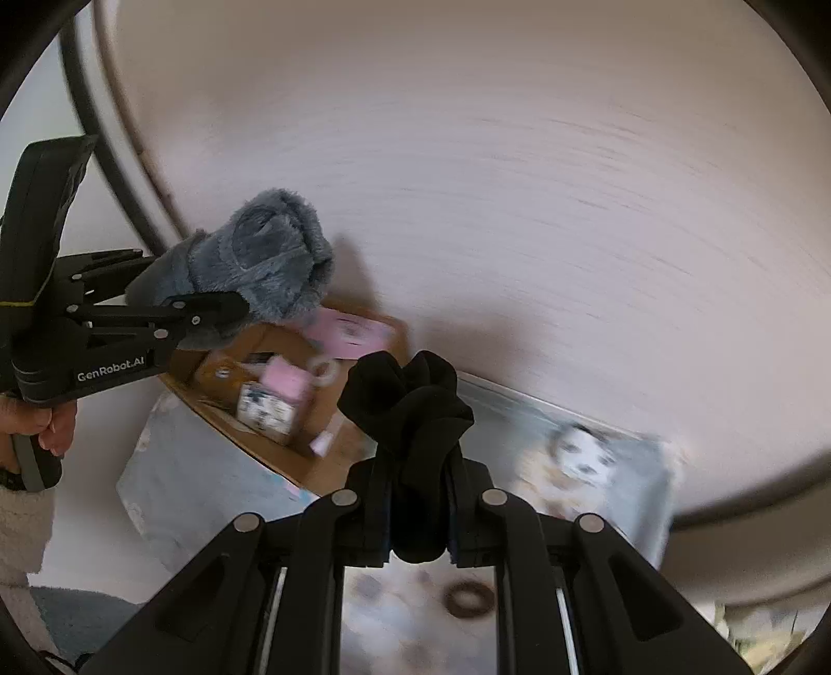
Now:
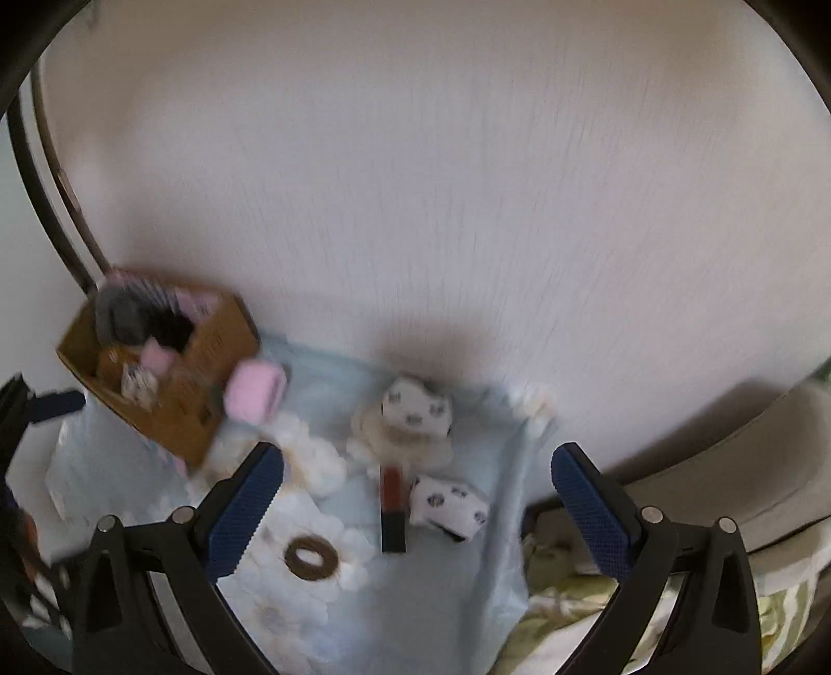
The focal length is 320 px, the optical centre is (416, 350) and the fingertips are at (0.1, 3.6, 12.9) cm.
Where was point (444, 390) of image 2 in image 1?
[604, 440]
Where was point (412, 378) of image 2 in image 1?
[581, 429]
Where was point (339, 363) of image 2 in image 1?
[506, 406]
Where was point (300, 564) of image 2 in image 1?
[457, 604]
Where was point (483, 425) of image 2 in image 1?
[633, 473]
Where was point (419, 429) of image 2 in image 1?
[589, 478]
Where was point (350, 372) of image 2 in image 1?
[513, 414]
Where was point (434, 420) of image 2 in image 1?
[600, 469]
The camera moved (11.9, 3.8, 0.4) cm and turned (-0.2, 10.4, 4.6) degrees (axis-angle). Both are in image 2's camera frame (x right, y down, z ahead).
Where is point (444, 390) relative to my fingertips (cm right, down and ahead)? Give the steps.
In image 1: (604, 440)
Lens distortion: too large to triangulate
Depth ≈ 28.8 cm
Right of the camera = (x - centre x) * depth / focal length = (444 - 416) * 28.8 / 320 = 2.5 cm
Down from the camera = (y - centre y) * depth / focal length = (390 - 350) * 28.8 / 320 = 3.6 cm
Offset = (right, down, depth) - fingertips = (2.5, 3.6, 28.8) - (0.1, 3.6, 12.9) = (2.4, 0.0, 15.9) cm
Between the fingers? no
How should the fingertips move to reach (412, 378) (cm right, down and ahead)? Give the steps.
In image 1: (581, 429)
Lens distortion: too large to triangulate
Depth ≈ 29.2 cm
Right of the camera = (x - centre x) * depth / focal length = (412 - 416) * 29.2 / 320 = -0.4 cm
Down from the camera = (y - centre y) * depth / focal length = (378 - 350) * 29.2 / 320 = 2.6 cm
Offset = (right, down, depth) - fingertips = (-0.4, 2.6, 29.2) - (0.1, 3.6, 12.9) = (-0.5, -1.0, 16.3) cm
Between the fingers? no
